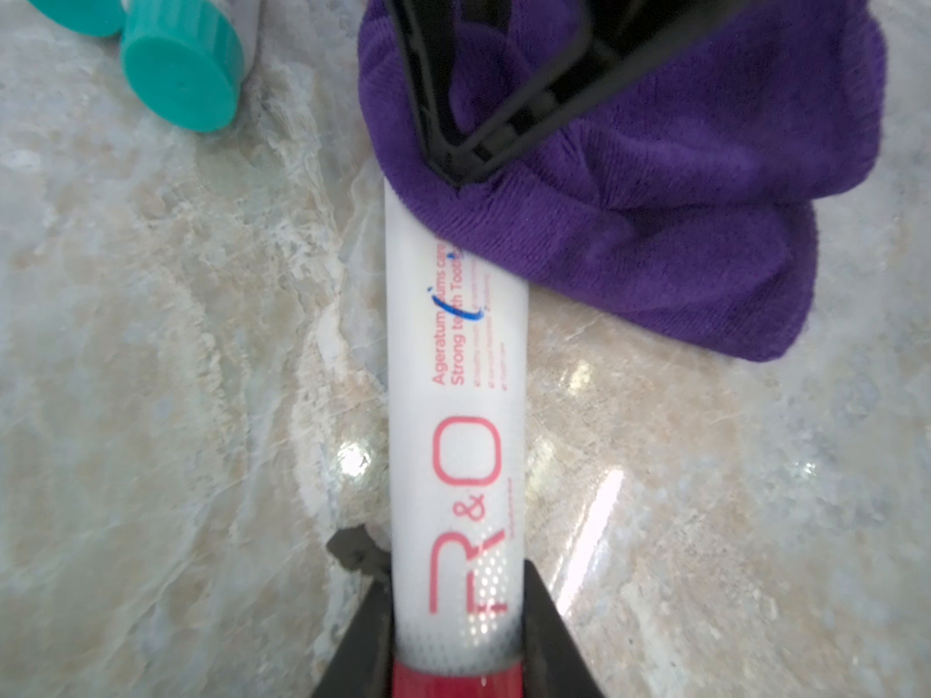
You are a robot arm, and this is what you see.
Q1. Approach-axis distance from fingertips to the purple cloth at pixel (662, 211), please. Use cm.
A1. 5.3 centimetres

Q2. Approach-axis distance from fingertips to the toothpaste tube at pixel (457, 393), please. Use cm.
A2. 1.1 centimetres

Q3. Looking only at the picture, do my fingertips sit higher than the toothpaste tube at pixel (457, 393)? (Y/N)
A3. N

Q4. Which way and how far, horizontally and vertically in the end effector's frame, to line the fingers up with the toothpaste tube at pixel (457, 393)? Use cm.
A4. left 0.1 centimetres / up 4.1 centimetres

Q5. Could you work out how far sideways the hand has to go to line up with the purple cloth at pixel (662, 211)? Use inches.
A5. right 2.3 inches

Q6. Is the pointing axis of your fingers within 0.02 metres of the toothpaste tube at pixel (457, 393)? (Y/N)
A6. N

